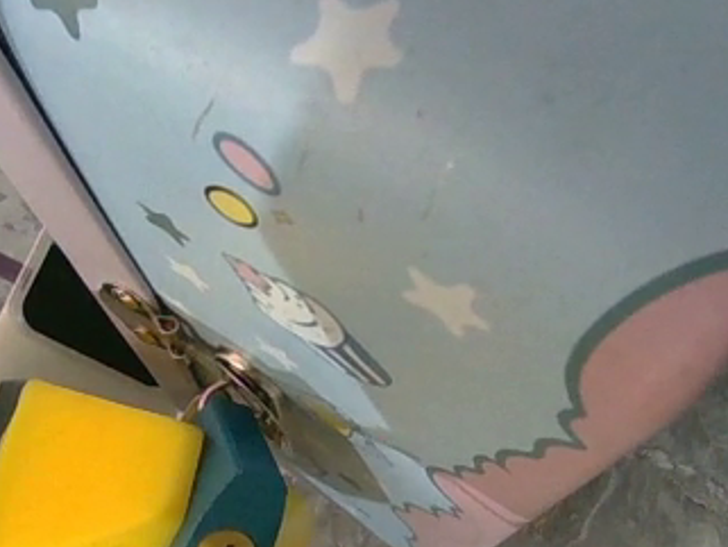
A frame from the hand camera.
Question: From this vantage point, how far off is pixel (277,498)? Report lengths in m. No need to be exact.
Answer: 0.12

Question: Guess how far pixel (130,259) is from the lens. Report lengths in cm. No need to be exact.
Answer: 11

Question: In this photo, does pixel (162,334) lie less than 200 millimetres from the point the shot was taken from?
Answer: yep

